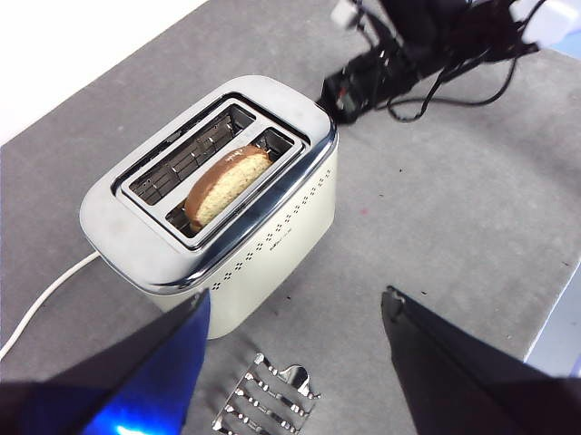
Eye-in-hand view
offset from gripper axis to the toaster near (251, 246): Left 4 centimeters; down 9 centimeters.
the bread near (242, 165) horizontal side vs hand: Left.
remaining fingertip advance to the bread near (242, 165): 26 centimeters.
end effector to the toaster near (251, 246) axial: 23 centimeters.
